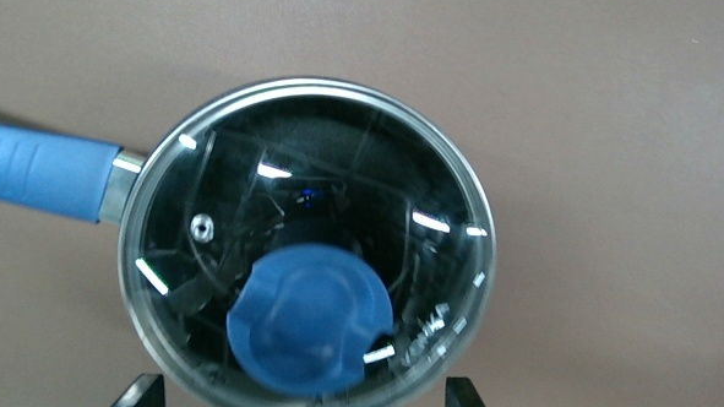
The end effector points straight at the blue knob after shifting 1 mm left and 22 mm up.
Looking down the gripper's axis, the fingertips are behind the blue knob by 10 mm.
